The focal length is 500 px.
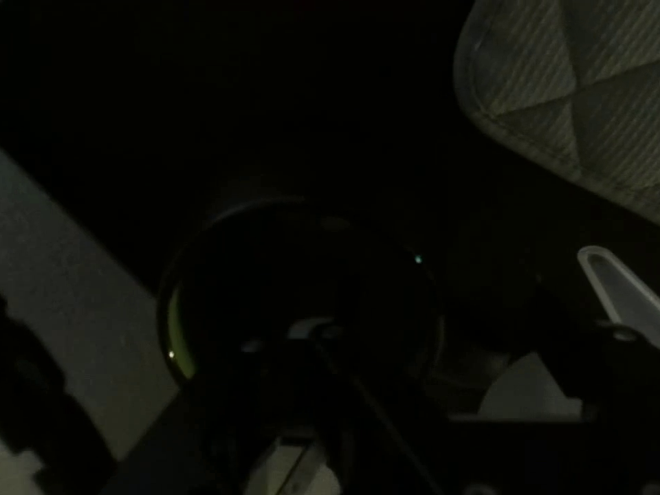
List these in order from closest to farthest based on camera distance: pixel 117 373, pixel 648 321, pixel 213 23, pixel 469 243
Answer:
pixel 648 321
pixel 213 23
pixel 469 243
pixel 117 373

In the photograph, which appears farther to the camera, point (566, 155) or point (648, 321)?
point (566, 155)

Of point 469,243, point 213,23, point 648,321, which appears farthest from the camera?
point 469,243

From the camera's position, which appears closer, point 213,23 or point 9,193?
point 213,23

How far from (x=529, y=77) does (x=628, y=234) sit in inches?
3.87

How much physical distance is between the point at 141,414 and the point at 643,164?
298 mm

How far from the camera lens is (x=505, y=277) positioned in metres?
0.258

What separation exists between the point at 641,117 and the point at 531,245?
74 mm

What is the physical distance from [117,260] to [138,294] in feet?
0.070

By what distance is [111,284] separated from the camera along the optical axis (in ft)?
0.893

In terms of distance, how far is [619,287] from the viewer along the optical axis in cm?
21.5

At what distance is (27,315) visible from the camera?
0.281 metres

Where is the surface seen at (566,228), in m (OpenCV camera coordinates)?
(0.117, -0.009, 0.246)

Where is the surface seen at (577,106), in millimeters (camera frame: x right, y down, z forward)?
(107, -61, 214)

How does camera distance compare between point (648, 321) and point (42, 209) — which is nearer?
point (648, 321)

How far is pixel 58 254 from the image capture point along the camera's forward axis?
267 millimetres

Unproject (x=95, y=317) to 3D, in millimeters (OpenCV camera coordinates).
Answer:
(-127, 38, 280)

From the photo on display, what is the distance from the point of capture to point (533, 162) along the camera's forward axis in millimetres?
234

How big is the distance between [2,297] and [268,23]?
7.94 inches

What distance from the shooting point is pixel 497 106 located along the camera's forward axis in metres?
0.217

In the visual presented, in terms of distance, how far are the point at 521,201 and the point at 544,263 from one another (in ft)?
0.121

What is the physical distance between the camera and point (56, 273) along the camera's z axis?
0.888 feet

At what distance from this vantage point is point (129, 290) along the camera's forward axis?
27.3 cm
